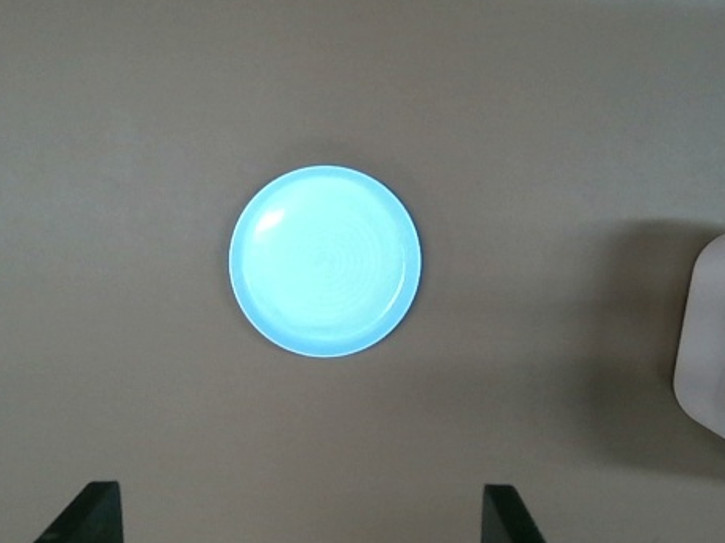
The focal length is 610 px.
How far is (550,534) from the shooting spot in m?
0.635

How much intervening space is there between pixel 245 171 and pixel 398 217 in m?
0.157

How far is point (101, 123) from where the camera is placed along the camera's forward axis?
0.594 meters

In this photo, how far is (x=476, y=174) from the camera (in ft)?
2.011

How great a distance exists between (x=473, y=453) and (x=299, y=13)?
472 mm

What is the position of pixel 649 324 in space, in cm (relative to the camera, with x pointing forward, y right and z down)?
(62.8, 29.1, 5.4)

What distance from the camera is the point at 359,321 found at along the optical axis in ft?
2.001

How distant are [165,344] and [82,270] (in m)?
0.110

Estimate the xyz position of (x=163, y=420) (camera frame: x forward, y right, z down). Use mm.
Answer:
(611, -203, 152)

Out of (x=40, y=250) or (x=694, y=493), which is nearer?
(x=40, y=250)

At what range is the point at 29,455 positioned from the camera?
23.91 inches

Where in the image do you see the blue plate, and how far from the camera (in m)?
[324,261], 0.606 m

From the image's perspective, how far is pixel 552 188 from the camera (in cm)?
61.7

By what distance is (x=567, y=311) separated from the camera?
62.4 centimetres

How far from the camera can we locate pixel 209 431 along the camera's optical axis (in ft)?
2.014

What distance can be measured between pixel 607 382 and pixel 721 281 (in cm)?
14.7

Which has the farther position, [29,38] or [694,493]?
[694,493]
